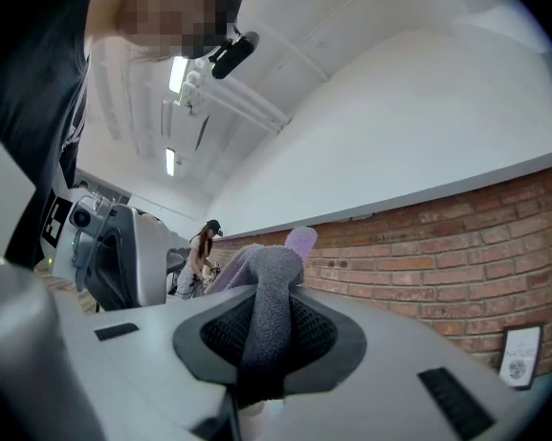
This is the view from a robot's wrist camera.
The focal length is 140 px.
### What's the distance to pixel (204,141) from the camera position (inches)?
99.3 in.

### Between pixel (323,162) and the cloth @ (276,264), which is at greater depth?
Pixel (323,162).

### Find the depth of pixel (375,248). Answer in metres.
0.572 m.

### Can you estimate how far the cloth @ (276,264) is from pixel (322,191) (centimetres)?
75.3 cm.

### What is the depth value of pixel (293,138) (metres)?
1.342 m.

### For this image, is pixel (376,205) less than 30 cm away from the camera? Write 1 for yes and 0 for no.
0

